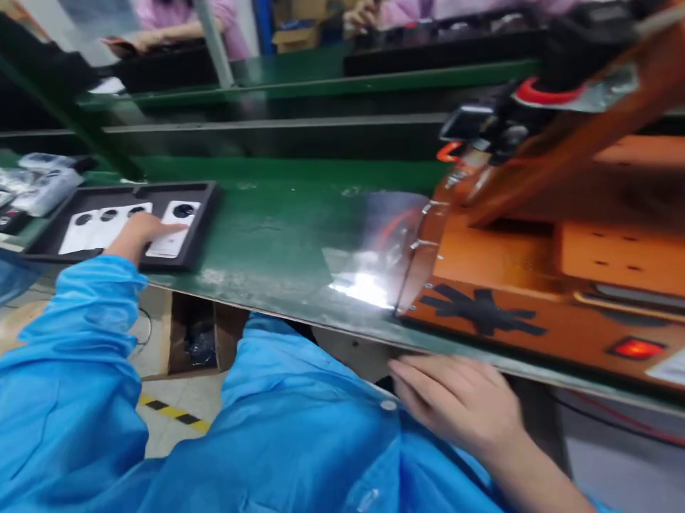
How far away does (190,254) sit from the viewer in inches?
14.68

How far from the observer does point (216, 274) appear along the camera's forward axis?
15.38 inches

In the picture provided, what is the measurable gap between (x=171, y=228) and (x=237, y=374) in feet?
1.450

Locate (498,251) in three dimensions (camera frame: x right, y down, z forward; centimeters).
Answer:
(16.9, -0.8, 35.0)

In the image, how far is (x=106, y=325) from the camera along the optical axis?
0.687 ft

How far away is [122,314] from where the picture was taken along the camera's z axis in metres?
0.234

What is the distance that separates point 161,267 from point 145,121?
1.393m

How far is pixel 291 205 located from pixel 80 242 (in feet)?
1.694

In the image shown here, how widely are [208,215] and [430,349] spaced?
49.6cm

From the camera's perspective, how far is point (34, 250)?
1.073 ft

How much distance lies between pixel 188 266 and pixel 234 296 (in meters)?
0.120

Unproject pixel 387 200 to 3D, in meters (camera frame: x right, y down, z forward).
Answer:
(0.081, -0.148, 0.524)

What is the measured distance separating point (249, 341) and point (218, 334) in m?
0.196

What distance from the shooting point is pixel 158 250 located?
376 millimetres

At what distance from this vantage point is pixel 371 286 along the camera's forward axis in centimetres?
54.3

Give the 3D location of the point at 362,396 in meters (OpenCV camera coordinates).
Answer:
(0.025, 0.277, 0.366)

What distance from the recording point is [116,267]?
230mm

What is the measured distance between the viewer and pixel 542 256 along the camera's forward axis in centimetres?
34.7
